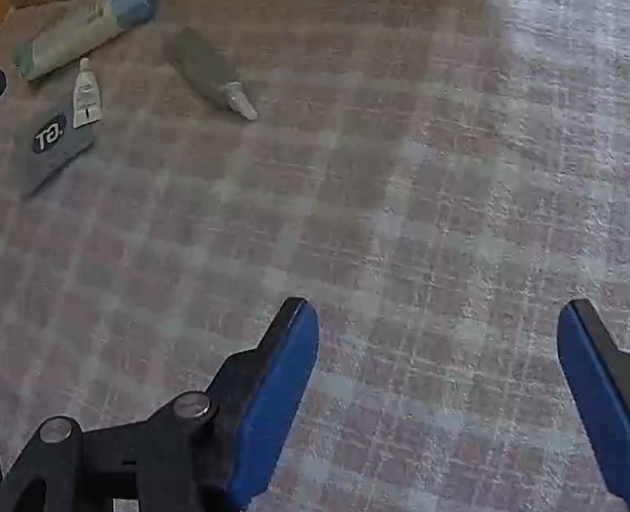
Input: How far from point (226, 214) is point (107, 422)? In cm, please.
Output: Somewhere around 13.4 cm.
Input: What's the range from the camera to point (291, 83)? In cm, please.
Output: Point (291, 83) sits about 28.0 cm away.
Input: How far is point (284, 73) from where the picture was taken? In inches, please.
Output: It's 11.2 in away.
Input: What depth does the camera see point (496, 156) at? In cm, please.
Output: I'd estimate 22.5 cm.
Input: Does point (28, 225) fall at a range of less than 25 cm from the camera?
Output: no
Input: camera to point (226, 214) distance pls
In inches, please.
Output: It's about 10.3 in away.
